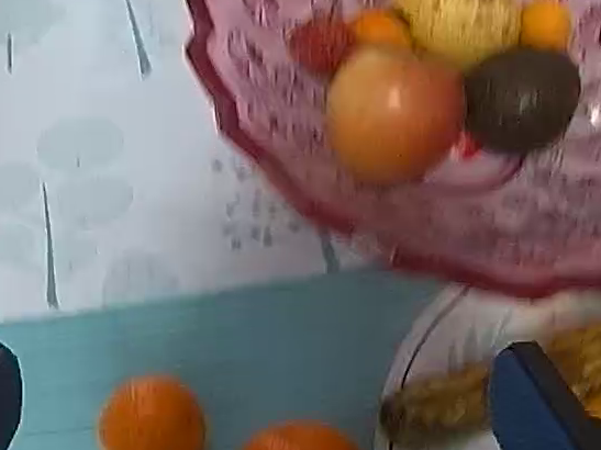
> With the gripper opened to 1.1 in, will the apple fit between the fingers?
no
